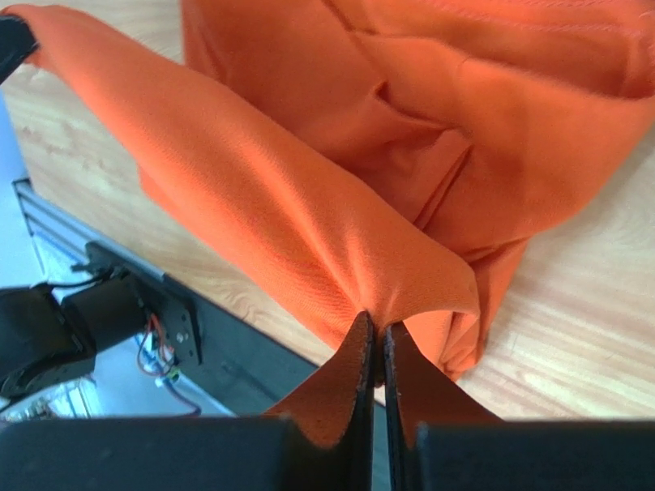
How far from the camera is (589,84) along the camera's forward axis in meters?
0.177

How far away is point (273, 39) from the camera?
0.272 m

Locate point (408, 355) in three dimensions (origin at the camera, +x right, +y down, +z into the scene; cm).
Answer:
(1.7, 2.2, 10.4)

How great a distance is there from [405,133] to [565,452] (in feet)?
0.702

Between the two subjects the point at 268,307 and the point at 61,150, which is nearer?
the point at 268,307

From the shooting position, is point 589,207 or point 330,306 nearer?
point 330,306

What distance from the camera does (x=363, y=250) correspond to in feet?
0.487

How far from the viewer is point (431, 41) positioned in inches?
8.17

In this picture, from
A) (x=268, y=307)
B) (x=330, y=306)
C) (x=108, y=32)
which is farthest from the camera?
(x=268, y=307)

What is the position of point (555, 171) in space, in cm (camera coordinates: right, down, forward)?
(8.6, -2.8, 18.9)

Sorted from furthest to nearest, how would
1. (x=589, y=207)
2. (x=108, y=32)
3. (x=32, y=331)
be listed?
(x=32, y=331) → (x=108, y=32) → (x=589, y=207)

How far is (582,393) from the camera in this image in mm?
227

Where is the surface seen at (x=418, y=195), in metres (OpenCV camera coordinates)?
(0.041, -0.022, 0.230)

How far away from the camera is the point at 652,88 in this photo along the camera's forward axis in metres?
0.160

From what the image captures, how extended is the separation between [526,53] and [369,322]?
126 millimetres

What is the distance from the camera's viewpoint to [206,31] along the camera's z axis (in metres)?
0.295

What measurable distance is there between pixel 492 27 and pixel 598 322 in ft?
0.421

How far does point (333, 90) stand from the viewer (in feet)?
0.831

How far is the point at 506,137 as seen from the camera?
0.200m

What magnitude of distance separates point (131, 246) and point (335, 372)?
18.99 inches

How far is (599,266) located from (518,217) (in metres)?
0.038

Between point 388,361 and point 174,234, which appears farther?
point 174,234

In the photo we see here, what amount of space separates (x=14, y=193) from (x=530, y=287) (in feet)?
2.332
